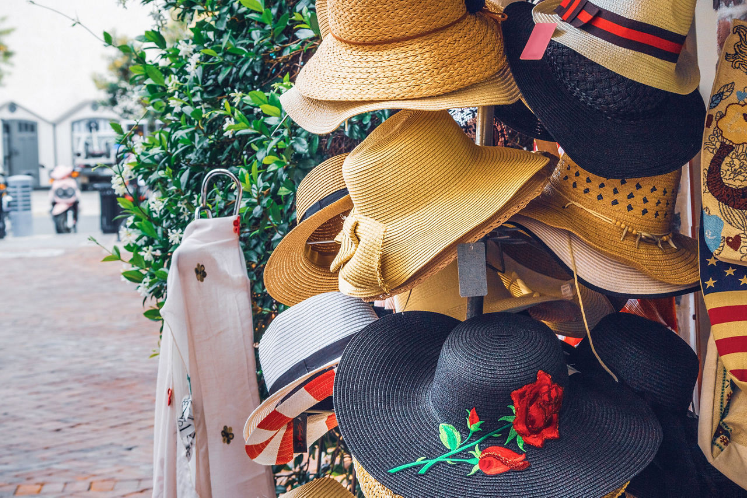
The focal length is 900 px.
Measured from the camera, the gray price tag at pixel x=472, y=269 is 1.5 m away.
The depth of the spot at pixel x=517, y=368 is 1.4 m.
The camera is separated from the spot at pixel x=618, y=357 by 1.5 m.
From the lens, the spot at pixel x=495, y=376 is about 1.4 m away.
